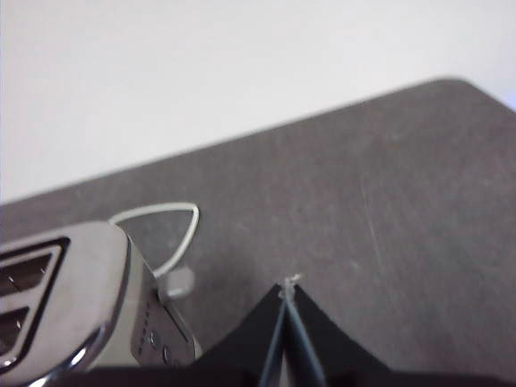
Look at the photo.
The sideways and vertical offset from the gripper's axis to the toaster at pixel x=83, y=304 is 13 cm left and 7 cm down.
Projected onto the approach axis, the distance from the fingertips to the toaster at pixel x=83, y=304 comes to 10 cm.
